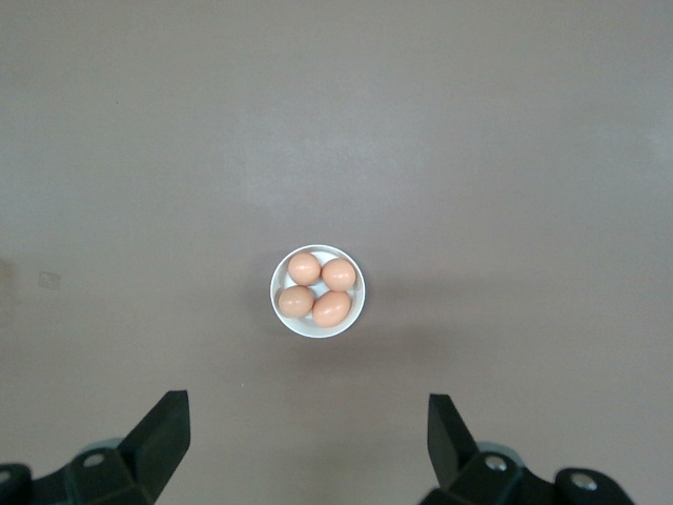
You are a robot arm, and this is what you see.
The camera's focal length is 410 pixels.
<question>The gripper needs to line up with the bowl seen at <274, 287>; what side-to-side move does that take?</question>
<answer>left 0.069 meters</answer>
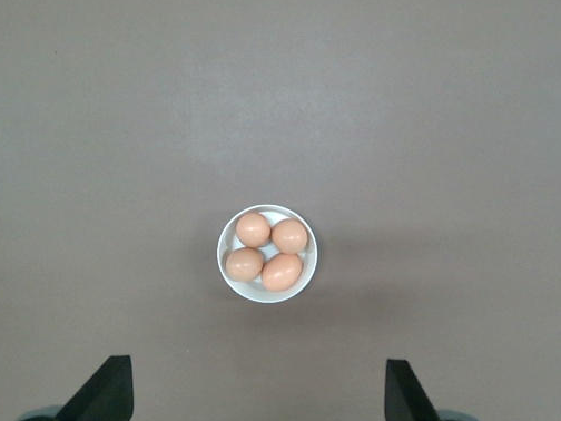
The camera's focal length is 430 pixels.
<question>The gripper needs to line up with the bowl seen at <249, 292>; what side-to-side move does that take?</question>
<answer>left 0.036 meters</answer>
